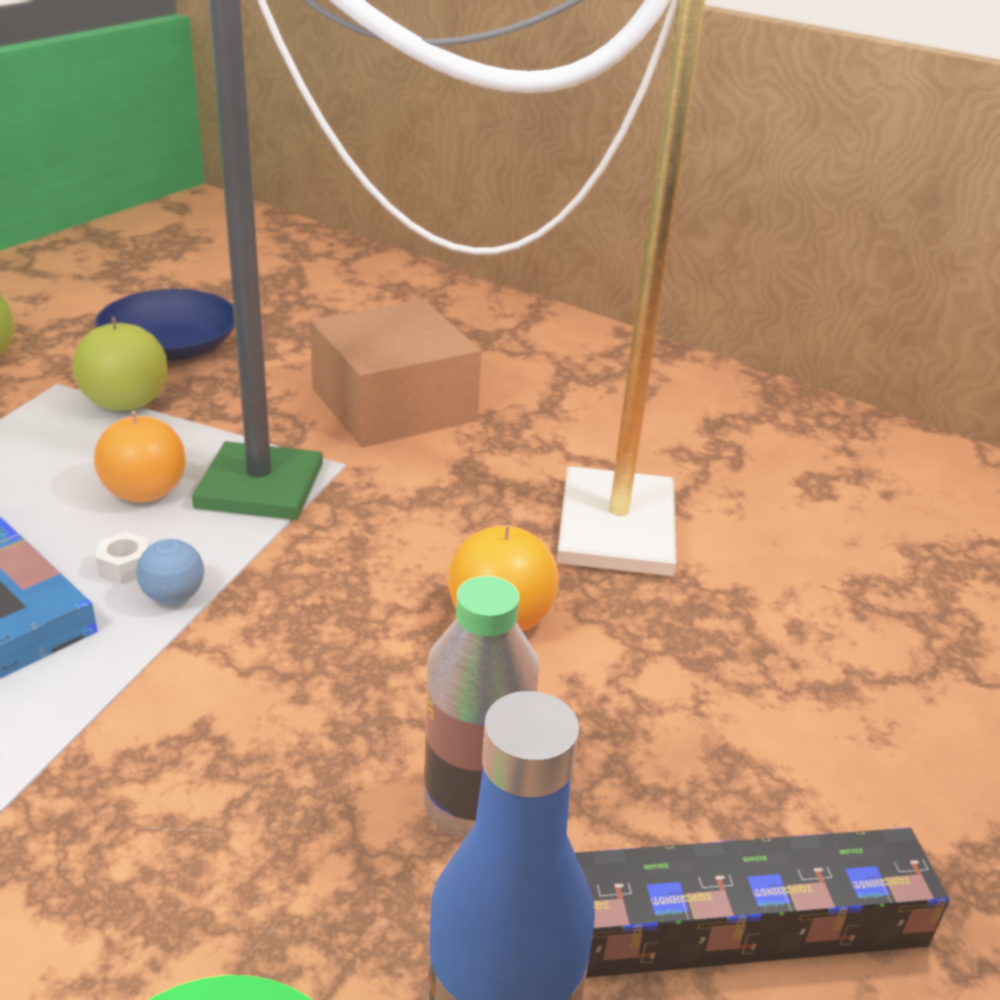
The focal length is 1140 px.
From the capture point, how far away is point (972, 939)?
57.7 cm

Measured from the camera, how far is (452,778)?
58.8 centimetres

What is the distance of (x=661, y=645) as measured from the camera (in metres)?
0.748

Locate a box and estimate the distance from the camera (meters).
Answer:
(394, 371), 0.902 meters

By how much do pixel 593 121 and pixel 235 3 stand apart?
1.549 feet

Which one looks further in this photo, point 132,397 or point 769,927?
point 132,397

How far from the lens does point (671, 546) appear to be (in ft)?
2.657

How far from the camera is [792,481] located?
0.922m

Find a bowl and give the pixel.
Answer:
(175,319)

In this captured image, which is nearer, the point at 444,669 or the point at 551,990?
the point at 551,990

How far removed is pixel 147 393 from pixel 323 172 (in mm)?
468

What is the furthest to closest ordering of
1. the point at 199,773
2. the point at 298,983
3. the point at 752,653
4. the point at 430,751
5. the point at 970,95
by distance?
the point at 970,95 → the point at 752,653 → the point at 199,773 → the point at 430,751 → the point at 298,983

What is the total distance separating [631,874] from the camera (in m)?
0.550

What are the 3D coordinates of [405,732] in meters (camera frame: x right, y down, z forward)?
(-0.056, 0.137, 0.671)

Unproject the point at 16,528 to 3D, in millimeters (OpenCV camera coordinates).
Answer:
(-342, 20, 808)

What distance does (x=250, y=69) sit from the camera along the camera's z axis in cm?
128.3

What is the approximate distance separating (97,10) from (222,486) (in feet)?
17.273

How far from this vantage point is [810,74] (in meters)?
0.937

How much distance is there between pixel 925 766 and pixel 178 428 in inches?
24.15
